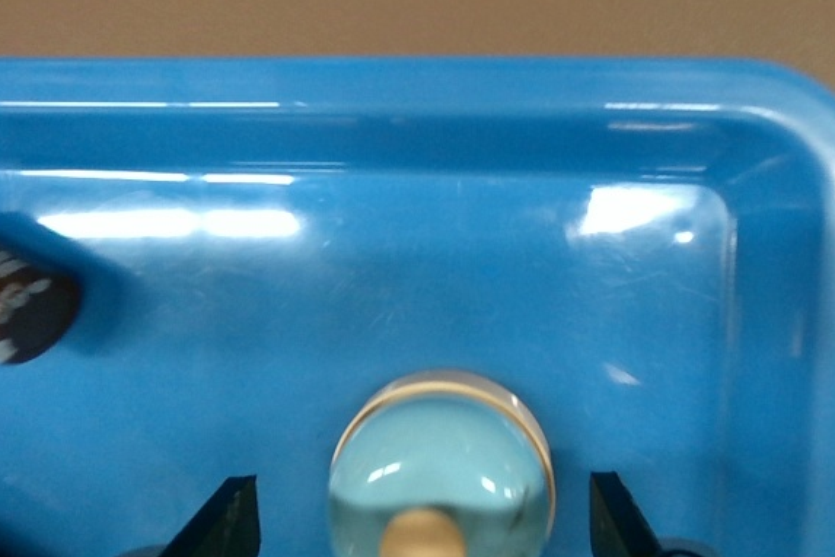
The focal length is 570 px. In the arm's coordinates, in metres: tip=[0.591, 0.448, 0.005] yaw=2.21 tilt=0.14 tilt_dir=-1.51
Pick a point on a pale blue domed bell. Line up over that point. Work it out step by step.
Pale blue domed bell: pixel (442, 496)
Spot straight below the gripper: (423, 484)
Offset right in the image ~ 0.010 m
Offset up in the image ~ 0.010 m (measured in the arm's xy plane; from this camera angle, the point appears below the landing spot)
Image right, in the arm's axes = (cos(yaw), sin(yaw)) = (cos(2.21), sin(2.21)) = (-0.597, 0.803)
Image up, in the arm's axes = (-sin(yaw), cos(yaw)) = (-0.803, -0.597)
Move = offset right * image right + offset up * image up = 0.010 * (-0.597, 0.803) + 0.010 * (-0.803, -0.597) = (-0.014, 0.002) m
Target = tip + move = (0.591, 0.448) + (-0.014, 0.002) = (0.577, 0.450) m
Length of the move = sqrt((-0.014)**2 + 0.002**2) = 0.014 m
Lined up already (within 0.02 m)? 0.014 < 0.02, so yes
